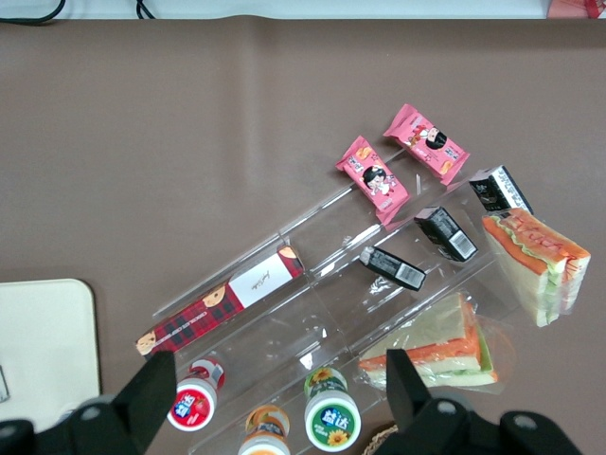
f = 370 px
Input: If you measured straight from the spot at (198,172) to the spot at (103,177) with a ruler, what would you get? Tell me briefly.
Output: Straight-line distance, the spot at (198,172) to the spot at (103,177): 14.8 cm.
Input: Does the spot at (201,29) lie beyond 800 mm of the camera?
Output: no
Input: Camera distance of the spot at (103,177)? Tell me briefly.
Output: From the viewpoint of this photo, the spot at (103,177) is 56.8 cm away.
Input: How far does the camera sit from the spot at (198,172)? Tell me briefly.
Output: The spot at (198,172) has a depth from the camera of 57.4 cm.
